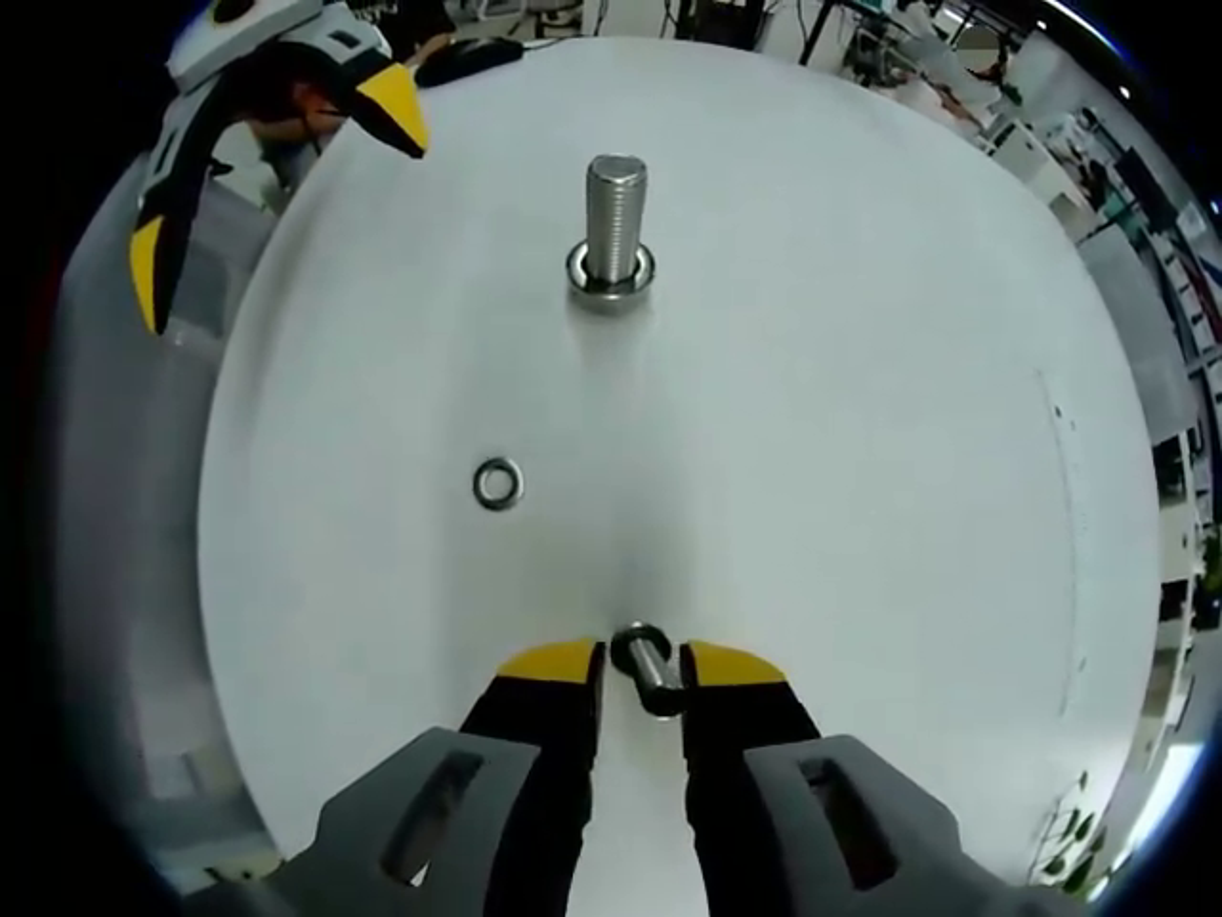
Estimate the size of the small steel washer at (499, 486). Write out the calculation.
True span ≈ 2.0 cm
Edge pixels: (499, 457), (499, 511)
Apparent span = 511 − 457 = 54 px
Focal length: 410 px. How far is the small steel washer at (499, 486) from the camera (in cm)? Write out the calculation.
Distance = focal length × true span / apparent span = 410 × 2.0 / 54 = 15.2 cm
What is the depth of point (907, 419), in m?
0.16
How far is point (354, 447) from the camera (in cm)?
14.1
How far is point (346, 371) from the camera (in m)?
0.15
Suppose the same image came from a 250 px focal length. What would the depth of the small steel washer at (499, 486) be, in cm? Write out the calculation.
Distance = focal length × true span / apparent span = 250 × 2.0 / 54 = 9.3 cm
